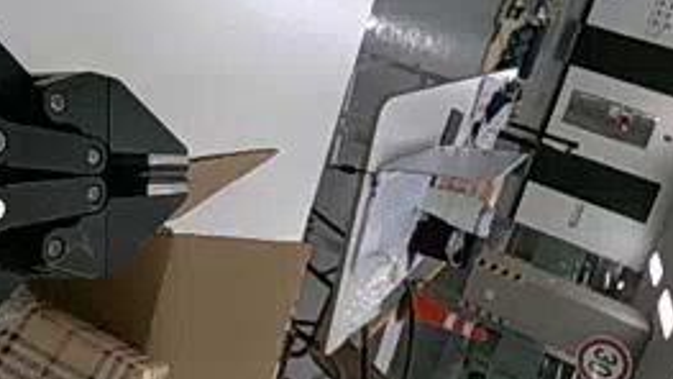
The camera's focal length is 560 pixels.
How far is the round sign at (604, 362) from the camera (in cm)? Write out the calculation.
Physical span ≈ 41.3 cm
Edges: (579, 362), (630, 362)
Apparent span = 630 - 579 = 51 px
Depth = focal length × physical span / apparent span = 560 × 41.3 / 51 = 453.5 cm
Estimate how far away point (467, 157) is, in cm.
127.7
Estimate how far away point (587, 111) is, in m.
9.994
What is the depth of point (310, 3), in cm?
49.1
